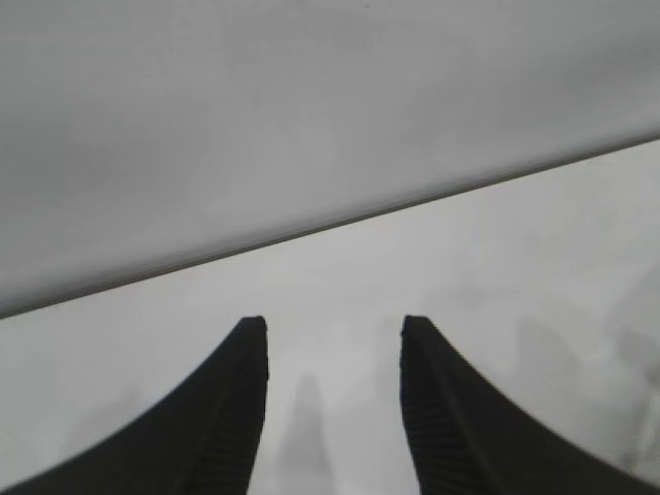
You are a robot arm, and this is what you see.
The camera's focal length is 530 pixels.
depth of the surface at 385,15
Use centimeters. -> Maybe 20.4 centimeters.
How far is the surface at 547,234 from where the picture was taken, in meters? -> Approximately 0.308 meters.
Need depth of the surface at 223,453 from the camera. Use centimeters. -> 7.9 centimeters or so.
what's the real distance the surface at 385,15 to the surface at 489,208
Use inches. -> Somewhere around 5.8 inches.
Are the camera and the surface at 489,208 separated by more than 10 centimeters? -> Yes
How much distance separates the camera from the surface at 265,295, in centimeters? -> About 27.3 centimeters from the camera.
